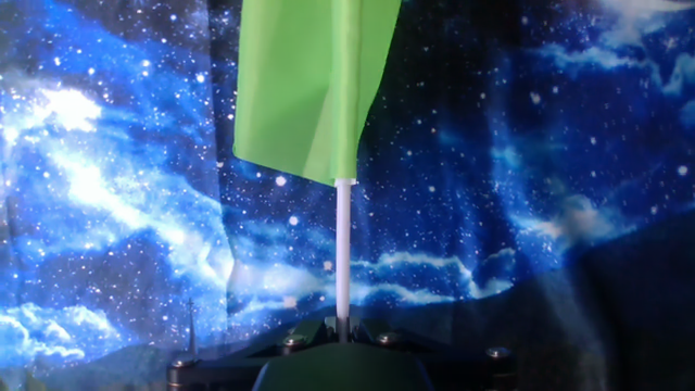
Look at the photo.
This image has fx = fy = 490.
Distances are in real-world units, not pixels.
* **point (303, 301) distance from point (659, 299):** 0.32 meters
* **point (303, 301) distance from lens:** 0.45 meters
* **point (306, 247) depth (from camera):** 0.45 meters
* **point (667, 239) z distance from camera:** 0.43 meters
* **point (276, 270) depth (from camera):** 0.45 meters
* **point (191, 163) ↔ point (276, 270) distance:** 0.13 meters
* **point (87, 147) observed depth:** 0.45 meters
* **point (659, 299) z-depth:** 0.44 meters
